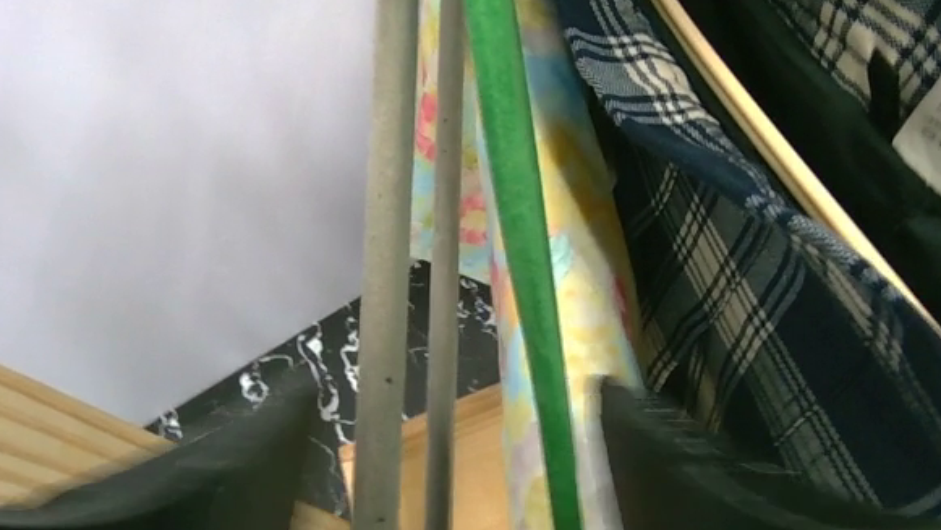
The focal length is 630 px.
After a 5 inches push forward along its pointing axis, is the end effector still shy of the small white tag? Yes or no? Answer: No
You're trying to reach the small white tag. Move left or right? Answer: right
